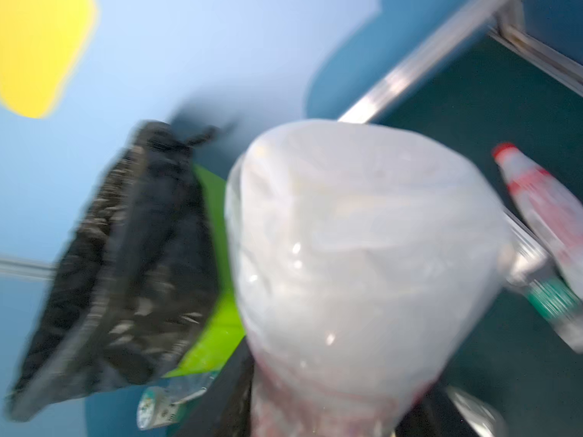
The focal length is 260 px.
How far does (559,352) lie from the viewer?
279 mm

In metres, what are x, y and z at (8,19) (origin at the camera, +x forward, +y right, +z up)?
(0.366, -0.378, 0.251)

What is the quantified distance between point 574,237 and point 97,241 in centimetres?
72.3

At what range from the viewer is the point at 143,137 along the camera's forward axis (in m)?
0.382

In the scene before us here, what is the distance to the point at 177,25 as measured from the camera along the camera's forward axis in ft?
1.288

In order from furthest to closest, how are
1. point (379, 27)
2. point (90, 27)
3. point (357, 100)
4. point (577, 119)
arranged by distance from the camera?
point (357, 100) → point (379, 27) → point (90, 27) → point (577, 119)

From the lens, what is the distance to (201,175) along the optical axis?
1.492 feet

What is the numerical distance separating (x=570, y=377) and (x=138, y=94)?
707mm

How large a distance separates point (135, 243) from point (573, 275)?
450 mm

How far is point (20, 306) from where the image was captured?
0.753 m

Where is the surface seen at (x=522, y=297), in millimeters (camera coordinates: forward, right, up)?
(313, 296, -94)

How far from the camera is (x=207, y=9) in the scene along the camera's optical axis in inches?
15.02

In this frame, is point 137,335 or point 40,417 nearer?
point 137,335

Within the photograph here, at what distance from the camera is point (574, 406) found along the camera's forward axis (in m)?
0.264

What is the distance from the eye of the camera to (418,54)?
0.446 meters

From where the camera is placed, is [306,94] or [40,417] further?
[40,417]

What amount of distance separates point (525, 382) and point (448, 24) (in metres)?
0.519

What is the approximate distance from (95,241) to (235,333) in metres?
0.335

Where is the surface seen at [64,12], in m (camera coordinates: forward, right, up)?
(0.365, -0.310, 0.265)

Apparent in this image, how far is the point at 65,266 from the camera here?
493 millimetres

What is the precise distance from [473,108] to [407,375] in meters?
0.508

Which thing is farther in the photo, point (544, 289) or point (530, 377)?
point (530, 377)

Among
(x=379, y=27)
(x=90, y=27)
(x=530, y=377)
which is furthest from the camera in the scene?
(x=379, y=27)
